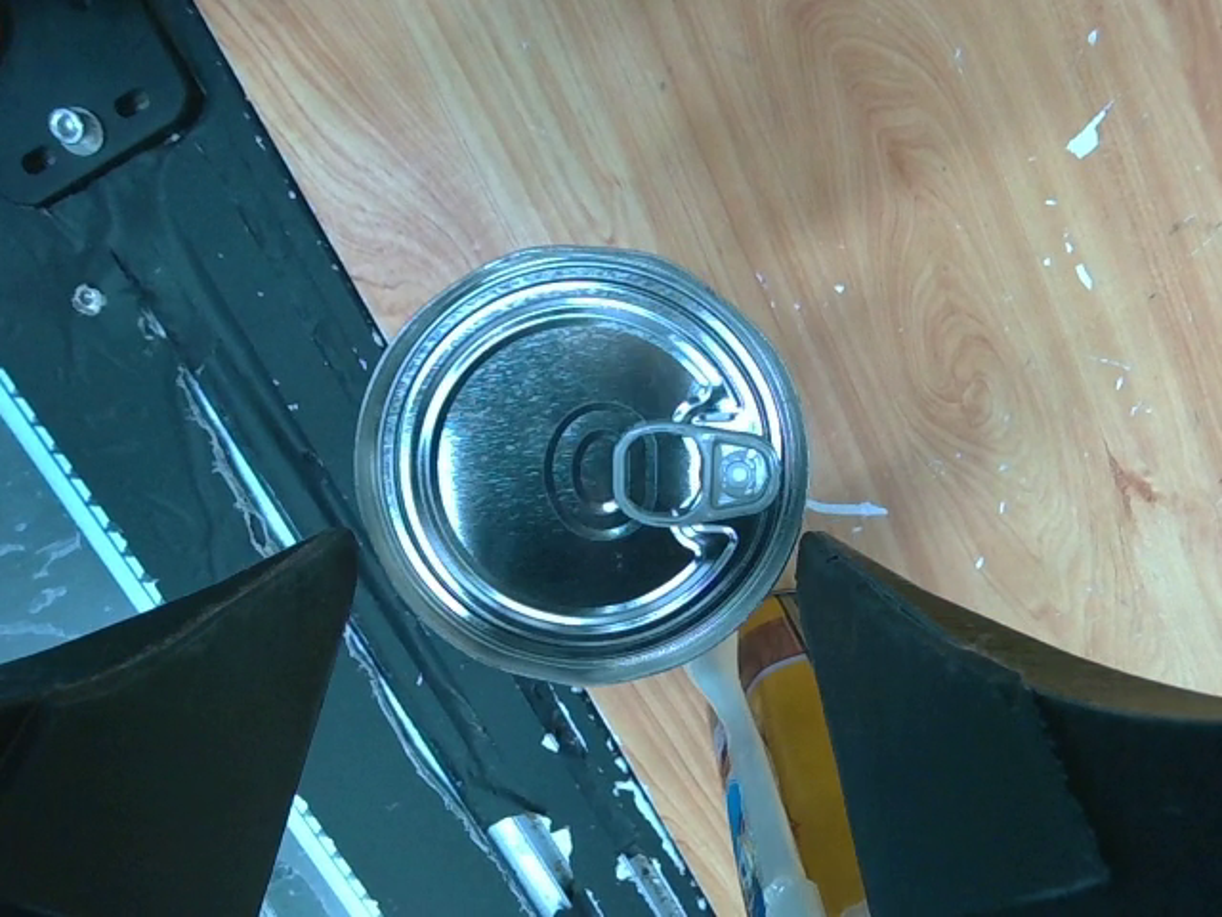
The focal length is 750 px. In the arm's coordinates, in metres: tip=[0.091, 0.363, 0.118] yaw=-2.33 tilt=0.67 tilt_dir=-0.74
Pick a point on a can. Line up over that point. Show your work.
Can: pixel (583, 440)
Going straight down, the gripper lands at: (573, 551)
Error right in the image ≈ 0.002 m
Error up in the image ≈ 0.023 m
Image right, in the arm's axes = (cos(yaw), sin(yaw)) = (cos(-2.33), sin(-2.33)) = (-0.688, -0.725)
Image up, in the arm's axes = (-sin(yaw), cos(yaw)) = (0.725, -0.688)
Move = error right × image right + error up × image up = 0.002 × (-0.688, -0.725) + 0.023 × (0.725, -0.688) = (0.015, -0.017) m
New position = tip + move = (0.091, 0.363) + (0.015, -0.017) = (0.106, 0.346) m
Distance to move = √(0.015² + (-0.017)²) = 0.023 m
Lined up before moving (within 0.02 m)? 0.023 ≥ 0.02, so no
